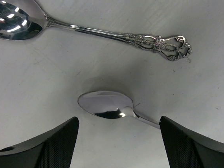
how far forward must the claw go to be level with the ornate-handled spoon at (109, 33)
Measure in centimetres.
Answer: 3.0 cm
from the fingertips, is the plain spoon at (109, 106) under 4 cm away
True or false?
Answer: true
